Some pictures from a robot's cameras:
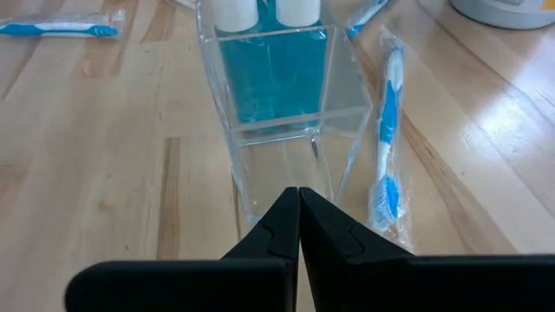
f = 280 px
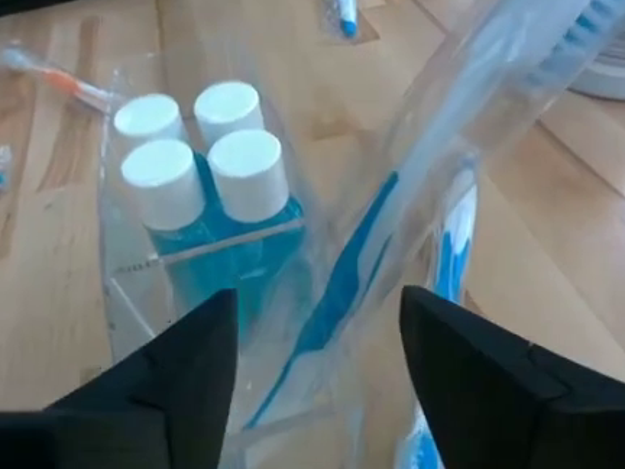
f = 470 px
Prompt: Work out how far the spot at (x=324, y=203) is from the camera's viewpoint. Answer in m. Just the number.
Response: 0.255

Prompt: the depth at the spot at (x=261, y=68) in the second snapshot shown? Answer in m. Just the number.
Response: 0.344

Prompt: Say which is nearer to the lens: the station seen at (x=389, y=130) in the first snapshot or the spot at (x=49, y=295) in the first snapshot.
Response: spot at (x=49, y=295) in the first snapshot

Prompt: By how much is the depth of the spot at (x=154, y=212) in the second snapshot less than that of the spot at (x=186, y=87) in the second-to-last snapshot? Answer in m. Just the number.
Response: 0.088

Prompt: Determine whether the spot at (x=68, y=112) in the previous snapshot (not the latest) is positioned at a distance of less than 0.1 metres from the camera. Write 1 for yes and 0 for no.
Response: 0

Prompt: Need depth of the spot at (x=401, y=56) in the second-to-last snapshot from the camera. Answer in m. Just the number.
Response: 0.244

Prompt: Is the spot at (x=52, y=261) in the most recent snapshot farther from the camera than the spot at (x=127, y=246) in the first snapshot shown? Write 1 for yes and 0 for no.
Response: 1

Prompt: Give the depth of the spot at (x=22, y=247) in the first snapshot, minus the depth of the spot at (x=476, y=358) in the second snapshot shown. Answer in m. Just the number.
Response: 0.076

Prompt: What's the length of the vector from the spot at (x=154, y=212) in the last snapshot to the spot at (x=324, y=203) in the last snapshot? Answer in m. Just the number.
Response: 0.125

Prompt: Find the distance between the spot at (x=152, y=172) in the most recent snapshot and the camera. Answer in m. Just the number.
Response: 0.138

